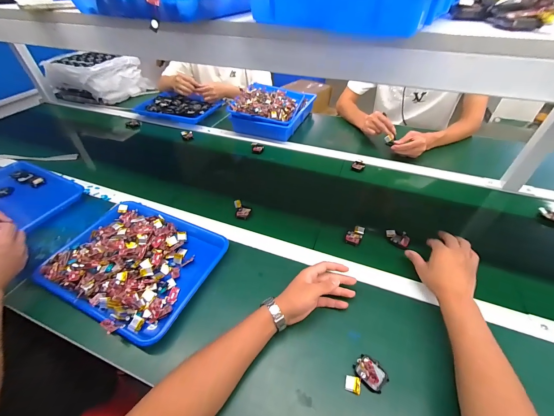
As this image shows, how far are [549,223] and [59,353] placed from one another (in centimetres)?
125.3

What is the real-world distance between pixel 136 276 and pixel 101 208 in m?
0.301

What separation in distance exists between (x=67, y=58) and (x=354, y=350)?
1526 mm

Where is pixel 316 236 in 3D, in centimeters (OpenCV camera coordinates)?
(9.4, 6.8, 60.7)

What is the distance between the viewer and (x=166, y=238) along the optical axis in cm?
55.7

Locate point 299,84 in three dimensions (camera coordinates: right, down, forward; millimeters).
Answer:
(211, -1171, 2404)

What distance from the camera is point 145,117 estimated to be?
1060 mm

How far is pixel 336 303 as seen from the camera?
46.0cm

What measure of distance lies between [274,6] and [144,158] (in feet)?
5.732

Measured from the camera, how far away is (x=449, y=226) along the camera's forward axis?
43.89 inches

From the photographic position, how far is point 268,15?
0.969 ft

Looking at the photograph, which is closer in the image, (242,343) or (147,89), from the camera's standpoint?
(242,343)

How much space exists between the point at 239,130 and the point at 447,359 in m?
0.854

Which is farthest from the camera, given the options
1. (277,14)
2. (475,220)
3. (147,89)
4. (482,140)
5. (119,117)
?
(482,140)

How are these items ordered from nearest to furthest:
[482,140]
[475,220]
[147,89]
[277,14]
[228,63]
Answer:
[277,14]
[228,63]
[475,220]
[147,89]
[482,140]

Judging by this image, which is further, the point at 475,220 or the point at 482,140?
the point at 482,140

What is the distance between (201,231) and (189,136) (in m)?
0.464

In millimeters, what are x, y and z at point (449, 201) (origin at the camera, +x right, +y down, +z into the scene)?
(750, -28, 1100)

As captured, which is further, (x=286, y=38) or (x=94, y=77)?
(x=94, y=77)

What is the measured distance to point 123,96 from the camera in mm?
1177

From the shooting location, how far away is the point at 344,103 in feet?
3.297

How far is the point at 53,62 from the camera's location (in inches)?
42.72

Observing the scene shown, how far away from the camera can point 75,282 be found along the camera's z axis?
1.609 feet
